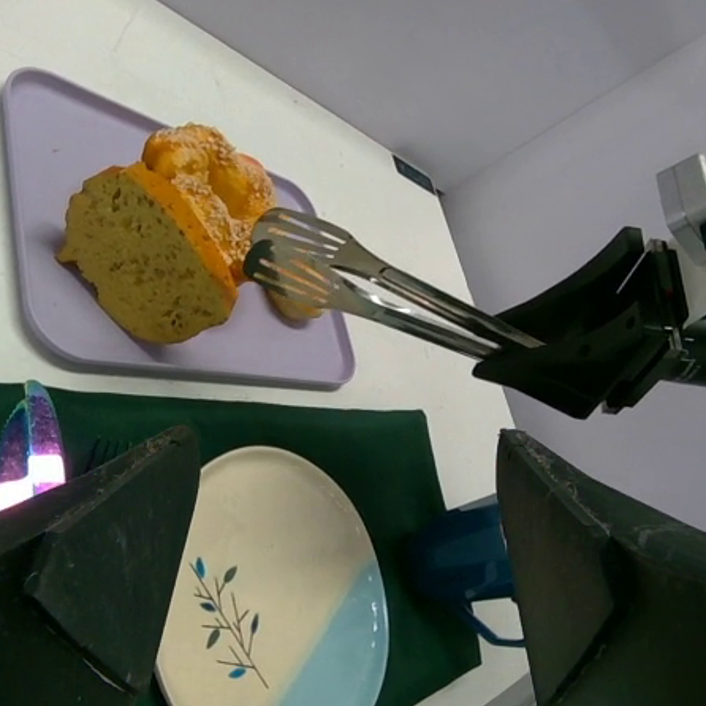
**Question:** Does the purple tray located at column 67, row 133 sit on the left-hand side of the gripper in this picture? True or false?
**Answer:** True

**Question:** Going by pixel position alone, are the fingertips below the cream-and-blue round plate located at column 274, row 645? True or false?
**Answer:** False.

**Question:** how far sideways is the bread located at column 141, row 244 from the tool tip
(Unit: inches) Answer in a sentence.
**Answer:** It's 5.3 in left.

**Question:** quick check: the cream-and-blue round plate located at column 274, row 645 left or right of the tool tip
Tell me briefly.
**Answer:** Left, judging by the image.

